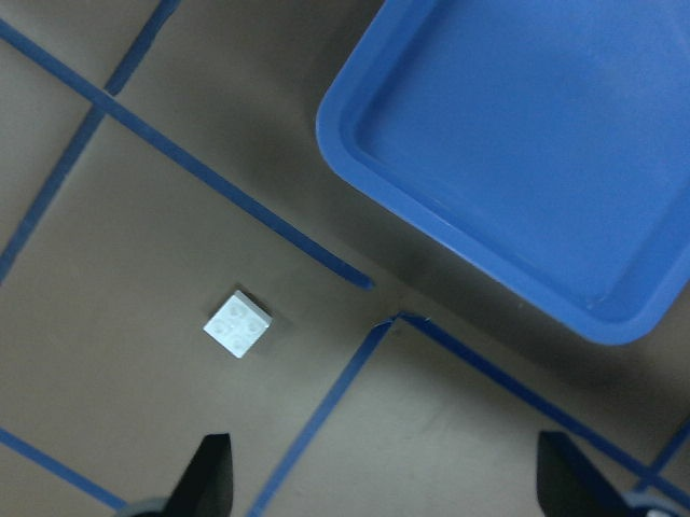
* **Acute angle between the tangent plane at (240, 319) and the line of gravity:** 88°
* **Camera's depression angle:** 82°
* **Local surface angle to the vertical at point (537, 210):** 90°
